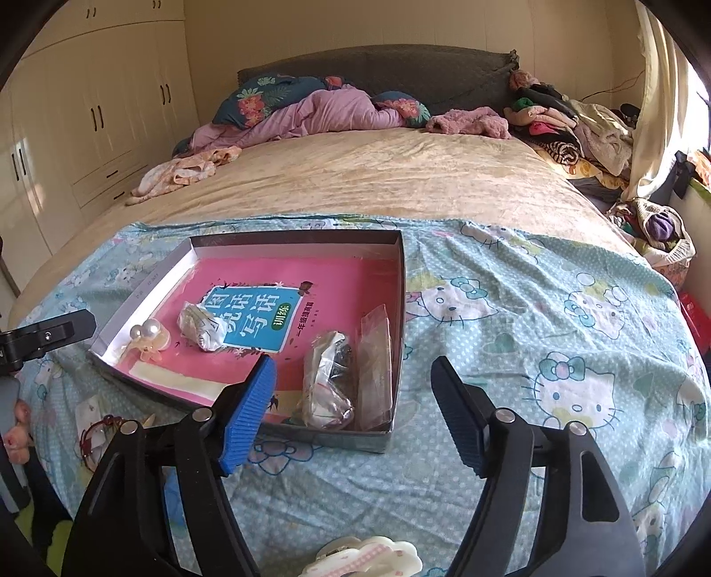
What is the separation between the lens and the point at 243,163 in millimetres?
919

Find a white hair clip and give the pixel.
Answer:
(369, 559)

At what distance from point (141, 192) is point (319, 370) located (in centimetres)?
116.8

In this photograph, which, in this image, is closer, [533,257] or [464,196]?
[533,257]

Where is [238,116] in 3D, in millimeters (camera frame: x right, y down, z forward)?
(-582, -889, 1086)

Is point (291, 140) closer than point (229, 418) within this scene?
No

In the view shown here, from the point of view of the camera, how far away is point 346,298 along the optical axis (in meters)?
0.27

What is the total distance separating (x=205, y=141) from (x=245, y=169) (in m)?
0.65

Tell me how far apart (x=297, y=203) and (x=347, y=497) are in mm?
470

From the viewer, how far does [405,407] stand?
7.09 inches

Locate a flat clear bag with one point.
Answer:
(376, 369)

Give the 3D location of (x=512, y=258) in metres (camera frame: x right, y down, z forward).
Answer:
(0.198, -0.041, 0.297)

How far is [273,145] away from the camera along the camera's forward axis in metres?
1.14

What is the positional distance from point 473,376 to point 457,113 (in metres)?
1.39

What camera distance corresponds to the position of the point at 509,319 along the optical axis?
225mm

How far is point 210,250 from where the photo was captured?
1.153 feet

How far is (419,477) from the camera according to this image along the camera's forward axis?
0.448 ft

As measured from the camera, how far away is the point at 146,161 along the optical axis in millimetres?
1720

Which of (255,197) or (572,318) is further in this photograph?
(255,197)
